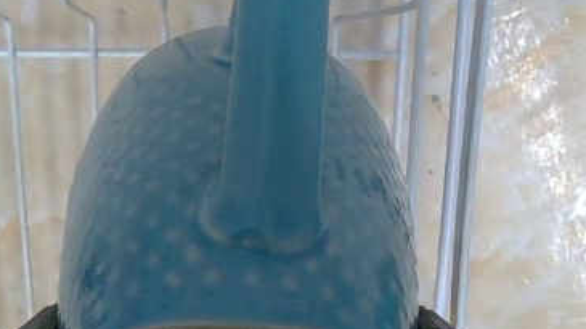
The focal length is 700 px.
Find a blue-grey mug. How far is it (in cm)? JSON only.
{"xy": [238, 291], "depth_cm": 9.8}
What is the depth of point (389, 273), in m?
0.11
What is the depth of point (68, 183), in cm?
29.4
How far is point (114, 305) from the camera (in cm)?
10.1
